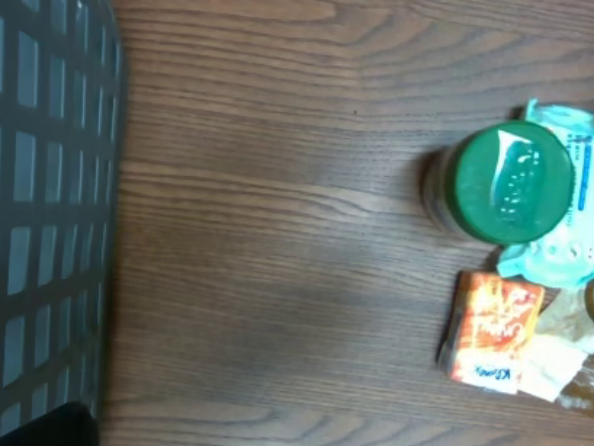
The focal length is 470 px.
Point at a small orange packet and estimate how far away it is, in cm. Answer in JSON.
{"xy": [495, 310], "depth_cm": 31.4}
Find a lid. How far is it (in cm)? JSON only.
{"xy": [511, 175], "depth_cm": 23.6}
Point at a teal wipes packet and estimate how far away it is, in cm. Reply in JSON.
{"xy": [556, 260], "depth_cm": 30.5}
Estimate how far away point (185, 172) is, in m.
0.322
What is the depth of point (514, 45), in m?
0.326
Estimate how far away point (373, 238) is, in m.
0.333
